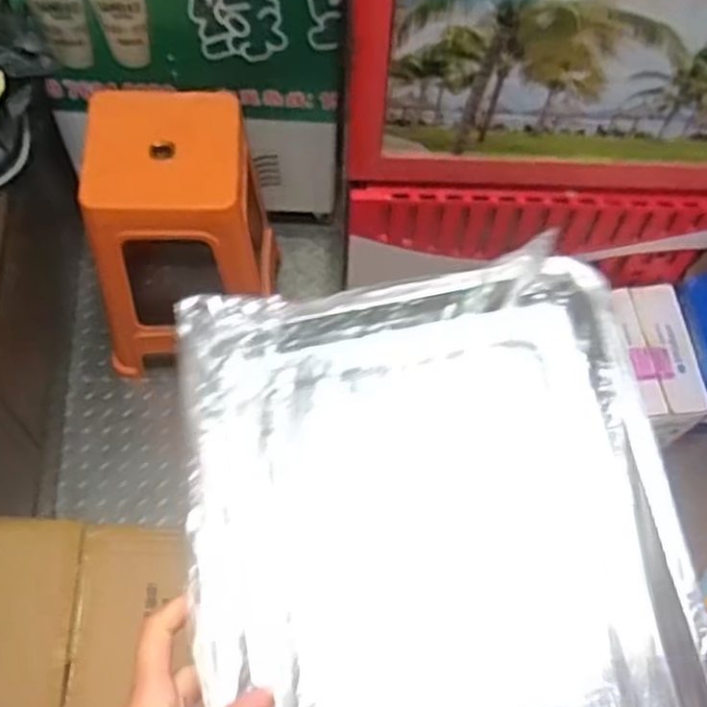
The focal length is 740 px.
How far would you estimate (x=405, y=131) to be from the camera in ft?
4.527

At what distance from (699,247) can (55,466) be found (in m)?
1.374

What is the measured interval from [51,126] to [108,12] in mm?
298

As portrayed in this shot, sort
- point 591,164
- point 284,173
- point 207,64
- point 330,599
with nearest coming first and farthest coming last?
point 330,599, point 591,164, point 207,64, point 284,173

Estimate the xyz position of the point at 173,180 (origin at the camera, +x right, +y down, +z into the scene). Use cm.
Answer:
(-31.9, -27.5, 144.4)

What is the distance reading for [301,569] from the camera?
409 mm

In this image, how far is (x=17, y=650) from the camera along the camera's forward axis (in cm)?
90.7

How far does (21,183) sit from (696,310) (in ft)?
4.381

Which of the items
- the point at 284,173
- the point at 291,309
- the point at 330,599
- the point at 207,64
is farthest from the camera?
the point at 284,173

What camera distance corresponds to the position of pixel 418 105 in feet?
4.395

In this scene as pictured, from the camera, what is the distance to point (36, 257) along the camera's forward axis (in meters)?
1.557

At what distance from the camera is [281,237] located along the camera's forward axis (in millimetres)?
1867

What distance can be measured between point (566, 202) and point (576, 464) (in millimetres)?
1141

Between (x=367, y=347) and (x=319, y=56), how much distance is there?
4.018 ft

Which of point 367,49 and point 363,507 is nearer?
point 363,507

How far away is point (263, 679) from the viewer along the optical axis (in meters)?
0.368

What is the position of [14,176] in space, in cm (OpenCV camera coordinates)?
(-60.5, -28.3, 145.8)

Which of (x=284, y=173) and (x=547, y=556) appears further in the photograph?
(x=284, y=173)

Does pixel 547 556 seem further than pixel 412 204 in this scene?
No

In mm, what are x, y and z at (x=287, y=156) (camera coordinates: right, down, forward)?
(-143, -390, 1789)

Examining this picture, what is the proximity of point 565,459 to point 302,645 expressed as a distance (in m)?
0.184

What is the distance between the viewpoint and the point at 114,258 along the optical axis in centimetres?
142.7

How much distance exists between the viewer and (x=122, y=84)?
5.165ft
